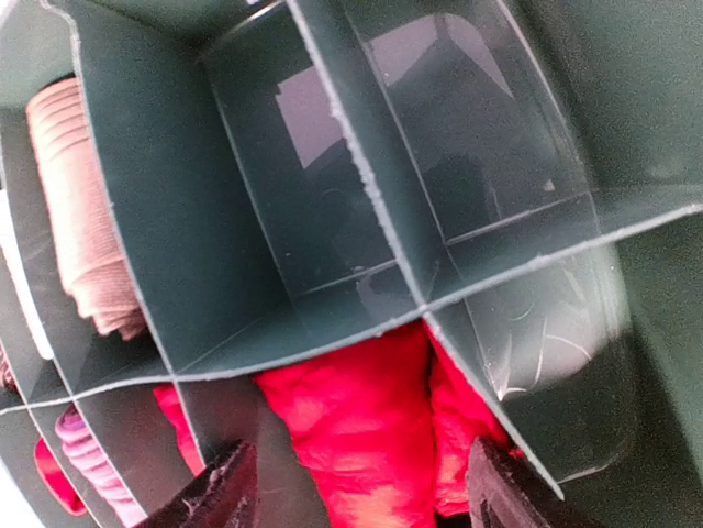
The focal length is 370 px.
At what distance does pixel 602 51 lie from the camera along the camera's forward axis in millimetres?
82

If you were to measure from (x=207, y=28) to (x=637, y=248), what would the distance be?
6.90 inches

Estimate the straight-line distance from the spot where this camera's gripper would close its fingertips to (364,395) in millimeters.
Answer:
19

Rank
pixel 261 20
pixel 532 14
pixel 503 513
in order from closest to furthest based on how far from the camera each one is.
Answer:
pixel 503 513, pixel 532 14, pixel 261 20

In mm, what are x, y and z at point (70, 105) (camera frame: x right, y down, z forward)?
(-99, -54, 95)

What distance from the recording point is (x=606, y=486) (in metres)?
0.12

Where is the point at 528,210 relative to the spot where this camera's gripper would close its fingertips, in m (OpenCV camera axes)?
(0.054, -0.071, 0.018)

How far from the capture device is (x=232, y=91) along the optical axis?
129 millimetres

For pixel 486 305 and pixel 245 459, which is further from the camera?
pixel 486 305

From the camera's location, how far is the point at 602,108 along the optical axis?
3.66 inches

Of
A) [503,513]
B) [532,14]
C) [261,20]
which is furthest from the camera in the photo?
[261,20]

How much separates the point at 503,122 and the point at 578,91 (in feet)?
0.09

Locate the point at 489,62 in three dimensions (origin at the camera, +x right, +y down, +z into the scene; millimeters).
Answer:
(43, -65, 104)

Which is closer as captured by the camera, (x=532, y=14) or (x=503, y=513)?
(x=503, y=513)

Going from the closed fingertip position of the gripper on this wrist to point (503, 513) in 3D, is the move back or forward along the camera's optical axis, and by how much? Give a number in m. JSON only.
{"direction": "back", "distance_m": 0.023}

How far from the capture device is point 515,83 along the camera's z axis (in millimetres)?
103

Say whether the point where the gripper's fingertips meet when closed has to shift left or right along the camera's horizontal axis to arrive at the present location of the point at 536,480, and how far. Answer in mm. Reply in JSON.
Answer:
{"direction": "right", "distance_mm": 37}

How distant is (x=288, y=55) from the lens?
0.397ft

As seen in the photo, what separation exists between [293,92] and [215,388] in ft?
0.33

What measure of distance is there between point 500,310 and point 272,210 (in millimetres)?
88

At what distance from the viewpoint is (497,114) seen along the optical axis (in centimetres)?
10.7

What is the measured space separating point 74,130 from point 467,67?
133 millimetres

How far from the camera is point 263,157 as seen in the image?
0.13m

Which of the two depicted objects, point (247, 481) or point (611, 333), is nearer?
point (247, 481)

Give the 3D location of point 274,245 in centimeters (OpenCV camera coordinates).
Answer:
(-3.1, -0.6, 13.6)

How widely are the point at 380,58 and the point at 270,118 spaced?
0.04 m

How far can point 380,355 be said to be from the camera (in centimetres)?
9.8
